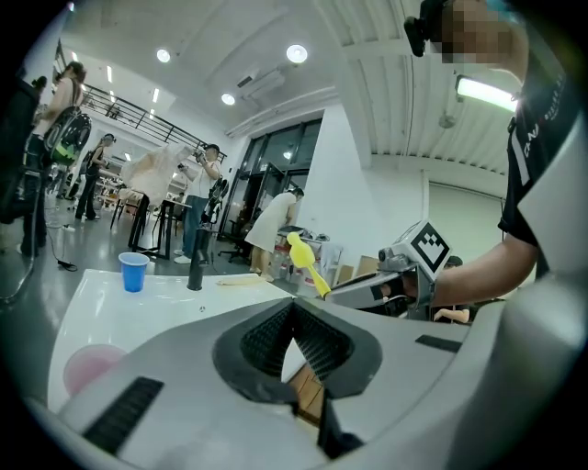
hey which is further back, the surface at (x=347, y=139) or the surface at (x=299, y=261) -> the surface at (x=347, y=139)
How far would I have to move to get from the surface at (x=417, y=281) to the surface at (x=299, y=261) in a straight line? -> about 0.16 meters
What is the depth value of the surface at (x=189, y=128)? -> about 3.76 meters
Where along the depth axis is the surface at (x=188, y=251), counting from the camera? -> about 1.63 meters
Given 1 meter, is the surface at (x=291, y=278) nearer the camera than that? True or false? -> false
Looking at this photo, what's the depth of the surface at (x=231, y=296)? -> about 0.38 meters
